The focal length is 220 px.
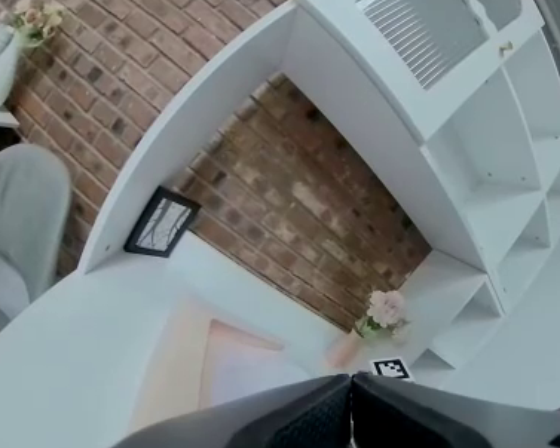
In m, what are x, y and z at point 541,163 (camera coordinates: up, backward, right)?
(0.253, -0.421, 0.813)

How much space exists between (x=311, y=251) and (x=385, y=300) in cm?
27.1

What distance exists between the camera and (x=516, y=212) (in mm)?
423

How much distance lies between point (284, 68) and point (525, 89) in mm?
804

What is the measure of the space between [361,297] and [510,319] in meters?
0.561

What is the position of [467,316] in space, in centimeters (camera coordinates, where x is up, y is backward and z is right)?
(-33.0, -58.5, 67.2)

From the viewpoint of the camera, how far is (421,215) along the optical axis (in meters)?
0.547

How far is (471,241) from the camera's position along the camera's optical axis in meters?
0.388

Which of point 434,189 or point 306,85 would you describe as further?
point 306,85

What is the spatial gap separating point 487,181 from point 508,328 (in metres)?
0.538

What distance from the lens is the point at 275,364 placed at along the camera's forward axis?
0.445m

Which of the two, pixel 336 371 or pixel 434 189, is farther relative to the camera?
pixel 336 371

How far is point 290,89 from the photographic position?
59.3cm

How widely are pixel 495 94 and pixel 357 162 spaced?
42.1 centimetres

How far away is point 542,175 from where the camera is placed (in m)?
0.399

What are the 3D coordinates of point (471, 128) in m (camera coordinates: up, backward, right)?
(0.322, -0.506, 0.544)

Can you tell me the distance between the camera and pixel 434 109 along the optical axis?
30.1 cm

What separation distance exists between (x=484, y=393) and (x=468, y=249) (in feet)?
1.683

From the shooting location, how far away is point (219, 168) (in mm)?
621

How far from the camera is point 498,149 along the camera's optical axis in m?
0.459
